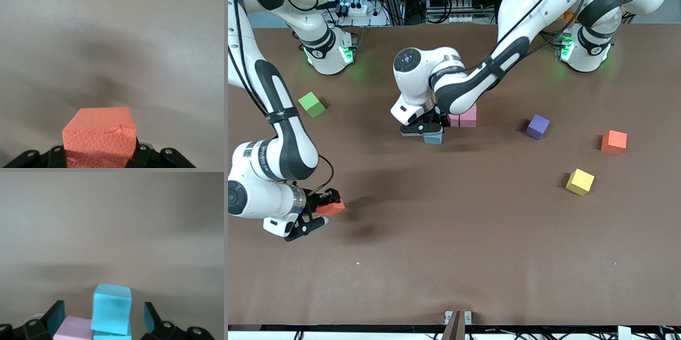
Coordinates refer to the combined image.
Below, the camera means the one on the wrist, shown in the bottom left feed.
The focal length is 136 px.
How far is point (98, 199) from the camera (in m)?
0.248
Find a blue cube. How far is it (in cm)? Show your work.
Location: (111, 308)
Edge pixels: (107, 332), (114, 285)
Span in pixels = √((114 − 107)² + (332 − 285)²) = 48 px
Actual span ≈ 7.8 cm
Depth = focal length × actual span / span in pixels = 136 × 7.8 / 48 = 22.1 cm
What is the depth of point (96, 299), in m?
0.206
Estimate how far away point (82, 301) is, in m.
0.270
